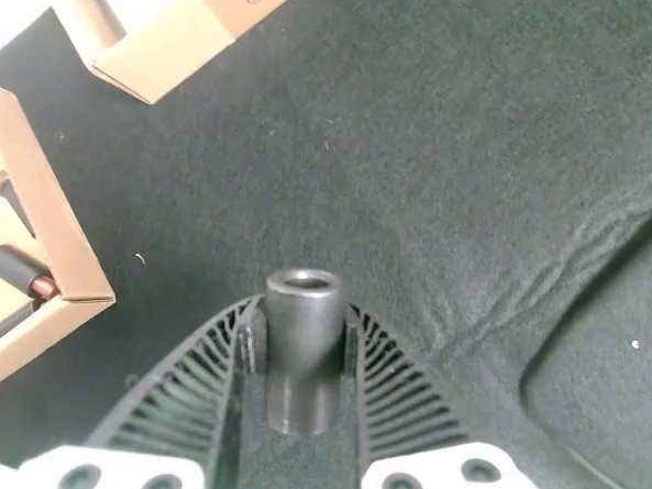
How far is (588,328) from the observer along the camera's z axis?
0.720 feet

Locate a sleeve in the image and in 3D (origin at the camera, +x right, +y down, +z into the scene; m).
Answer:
[304, 335], at (-0.005, 0.021, 0.115)

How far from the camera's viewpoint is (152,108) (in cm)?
28.6

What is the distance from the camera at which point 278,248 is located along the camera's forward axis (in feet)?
0.85

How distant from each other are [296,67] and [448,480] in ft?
0.76

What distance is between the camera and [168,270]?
0.903 feet

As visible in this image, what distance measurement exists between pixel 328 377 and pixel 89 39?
0.21 m

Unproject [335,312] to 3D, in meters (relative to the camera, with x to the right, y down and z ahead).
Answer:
(0.002, 0.016, 0.116)

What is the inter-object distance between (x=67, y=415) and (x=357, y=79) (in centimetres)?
24.7

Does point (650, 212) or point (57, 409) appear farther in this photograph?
point (57, 409)

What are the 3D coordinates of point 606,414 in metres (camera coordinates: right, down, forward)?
(0.122, 0.074, 0.215)

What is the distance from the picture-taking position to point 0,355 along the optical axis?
0.848 feet

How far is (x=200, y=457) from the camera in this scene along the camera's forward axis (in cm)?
8.0

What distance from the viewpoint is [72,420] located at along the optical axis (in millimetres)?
284

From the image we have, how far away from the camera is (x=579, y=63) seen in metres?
0.23

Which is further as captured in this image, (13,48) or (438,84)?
(13,48)

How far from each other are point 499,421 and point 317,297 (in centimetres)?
15.6

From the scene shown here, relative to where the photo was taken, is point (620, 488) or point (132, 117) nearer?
point (620, 488)
